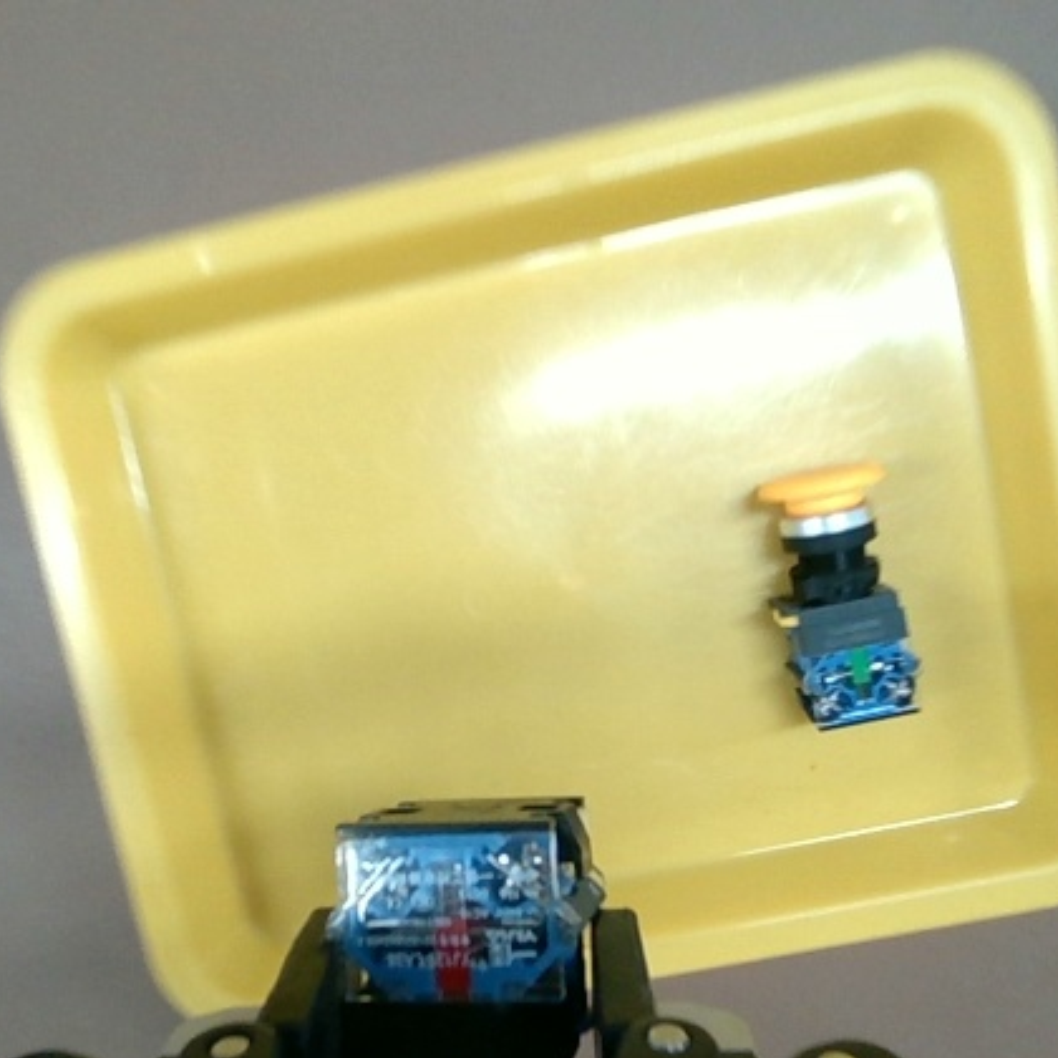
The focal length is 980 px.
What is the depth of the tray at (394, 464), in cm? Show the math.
True span ≈ 26.3 cm
Edges: (504, 156), (674, 970)
Apparent span = √((674 − 504)² + (970 − 156)²) = 832 px
Depth = focal length × true span ÷ apparent span = 980 × 26.3 ÷ 832 = 31.0 cm
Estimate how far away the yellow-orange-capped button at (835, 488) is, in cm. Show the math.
True span ≈ 3.5 cm
Edges: (763, 503), (879, 480)
Apparent span = √((879 − 763)² + (503 − 480)²) = 118 px
Depth = focal length × true span ÷ apparent span = 980 × 3.5 ÷ 118 = 29.1 cm
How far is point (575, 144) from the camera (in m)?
0.292
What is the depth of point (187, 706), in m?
0.346
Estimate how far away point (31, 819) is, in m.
0.357
